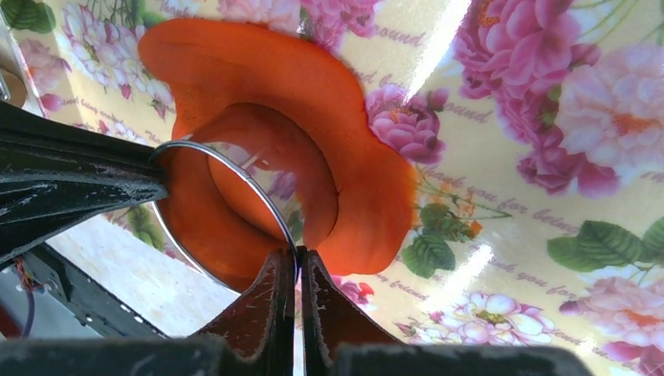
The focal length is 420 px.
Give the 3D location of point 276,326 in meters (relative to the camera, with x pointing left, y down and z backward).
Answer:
(0.011, 0.028, -0.081)

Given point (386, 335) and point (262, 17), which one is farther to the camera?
point (262, 17)

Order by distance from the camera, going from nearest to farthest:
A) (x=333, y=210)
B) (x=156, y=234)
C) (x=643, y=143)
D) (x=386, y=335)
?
(x=386, y=335)
(x=643, y=143)
(x=333, y=210)
(x=156, y=234)

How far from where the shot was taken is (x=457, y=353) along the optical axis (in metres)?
0.034

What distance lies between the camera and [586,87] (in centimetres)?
10.2

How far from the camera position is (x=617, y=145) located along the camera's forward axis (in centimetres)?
10.6

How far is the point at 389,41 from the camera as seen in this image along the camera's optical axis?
0.385 ft

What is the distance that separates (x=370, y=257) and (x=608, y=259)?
0.253 feet

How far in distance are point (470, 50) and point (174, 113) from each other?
0.126m

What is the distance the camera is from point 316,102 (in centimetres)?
13.8

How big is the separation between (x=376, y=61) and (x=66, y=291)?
447 mm

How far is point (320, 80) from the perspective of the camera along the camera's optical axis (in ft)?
0.432

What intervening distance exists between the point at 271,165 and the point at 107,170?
53 millimetres

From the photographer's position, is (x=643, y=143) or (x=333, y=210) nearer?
(x=643, y=143)

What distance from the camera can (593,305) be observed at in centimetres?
13.3

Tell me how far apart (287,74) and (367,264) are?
0.080m

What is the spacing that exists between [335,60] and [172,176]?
0.076 m

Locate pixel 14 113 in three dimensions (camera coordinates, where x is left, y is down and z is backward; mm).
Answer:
(94, -22, -117)

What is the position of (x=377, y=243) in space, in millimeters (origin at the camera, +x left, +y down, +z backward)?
(-17, 21, -158)

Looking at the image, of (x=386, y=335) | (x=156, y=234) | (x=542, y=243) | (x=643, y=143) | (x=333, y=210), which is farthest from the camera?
(x=156, y=234)

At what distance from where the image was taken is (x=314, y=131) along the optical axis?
144 millimetres

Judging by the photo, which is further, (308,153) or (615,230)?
(308,153)

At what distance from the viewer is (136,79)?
0.180m
